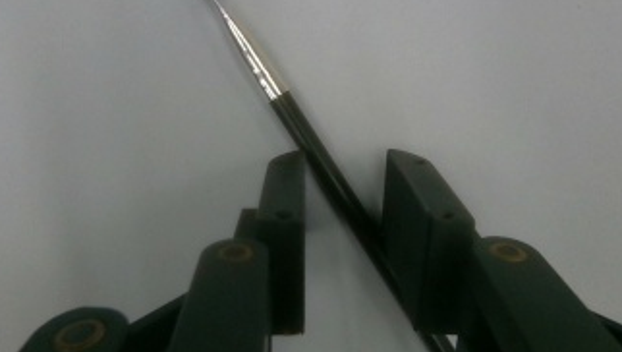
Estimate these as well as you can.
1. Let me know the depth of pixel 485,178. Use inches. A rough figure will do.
around 5 inches
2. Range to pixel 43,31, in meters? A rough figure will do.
around 0.11 meters
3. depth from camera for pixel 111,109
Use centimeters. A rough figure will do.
around 11 centimeters
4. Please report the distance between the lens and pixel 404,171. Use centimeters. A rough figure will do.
around 9 centimeters
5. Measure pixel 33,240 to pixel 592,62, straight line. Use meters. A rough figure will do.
around 0.16 meters
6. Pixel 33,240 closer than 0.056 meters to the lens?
no
